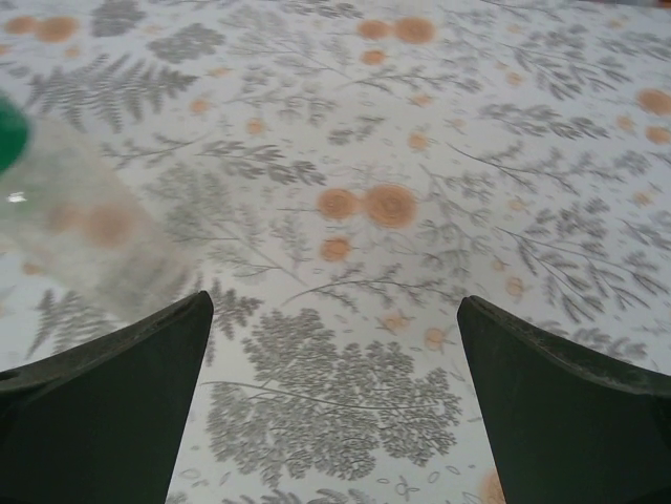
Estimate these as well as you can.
**the point at (424, 51) or the point at (326, 469) nearer to camera**
the point at (326, 469)

**Less than 20 centimetres from the camera: is that where the point at (59, 105) is? True or false?**
false

**Next: the point at (266, 481) or the point at (93, 57), which is closer to the camera?**
the point at (266, 481)

**Tell me which of the point at (166, 414) and the point at (181, 77) sits nearer to the lens.**
the point at (166, 414)

**The point at (93, 57) to the point at (59, 105), how far? Round it.**
about 6 centimetres

**What distance is there between the point at (266, 481) and the point at (166, 414)? Round it.**
about 15 centimetres

